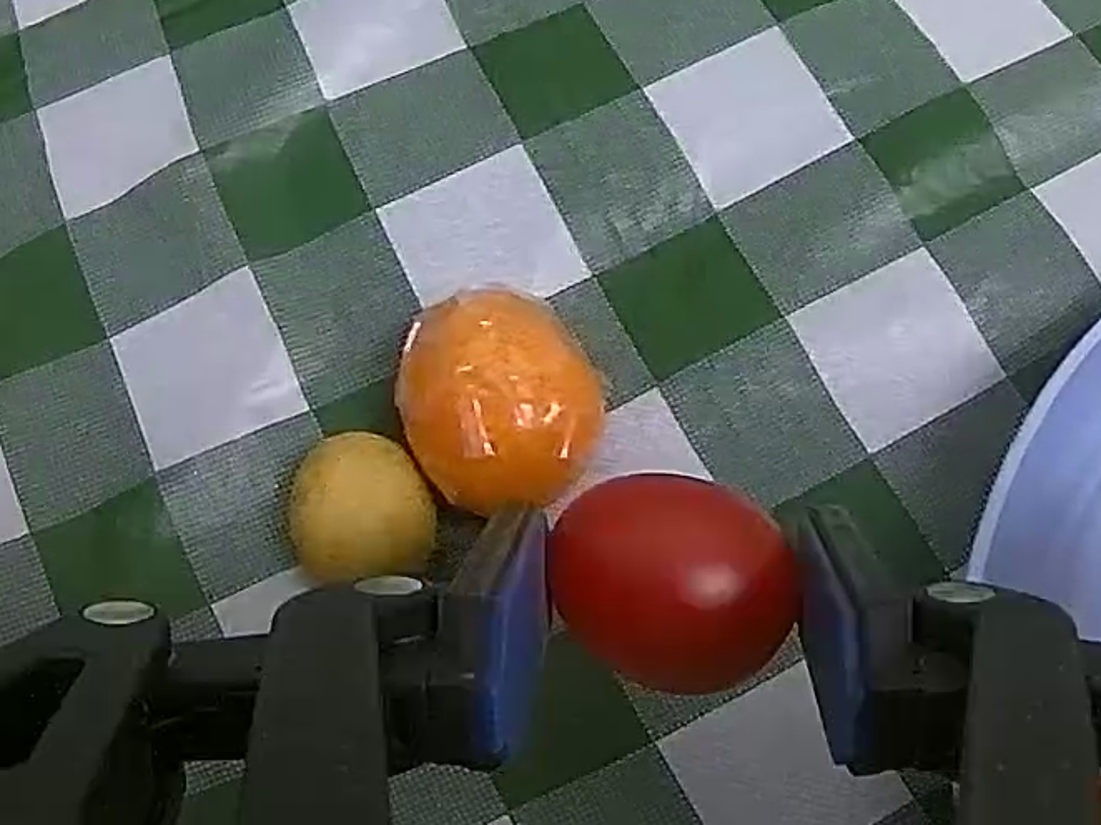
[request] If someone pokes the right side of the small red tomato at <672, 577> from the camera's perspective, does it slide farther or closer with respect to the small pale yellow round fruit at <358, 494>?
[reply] Closer.
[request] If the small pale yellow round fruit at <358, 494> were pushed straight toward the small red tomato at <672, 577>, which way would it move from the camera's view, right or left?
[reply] Right.
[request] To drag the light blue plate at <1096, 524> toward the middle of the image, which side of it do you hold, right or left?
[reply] Left.
